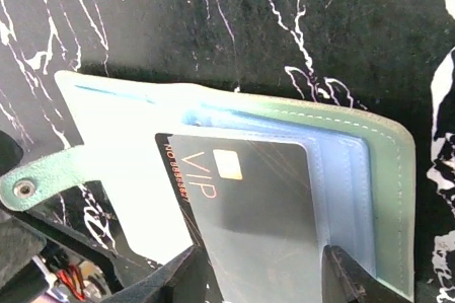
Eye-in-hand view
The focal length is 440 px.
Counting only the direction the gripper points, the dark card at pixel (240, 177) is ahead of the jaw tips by 0.016 m.
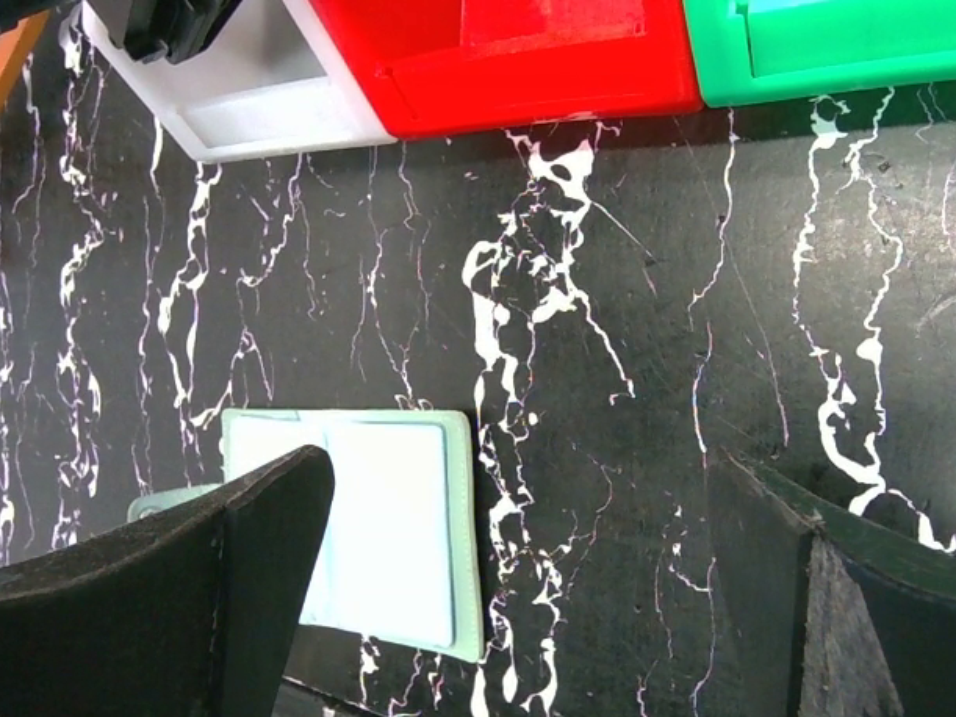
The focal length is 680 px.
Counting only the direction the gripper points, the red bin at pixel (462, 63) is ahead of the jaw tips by 0.139 m.
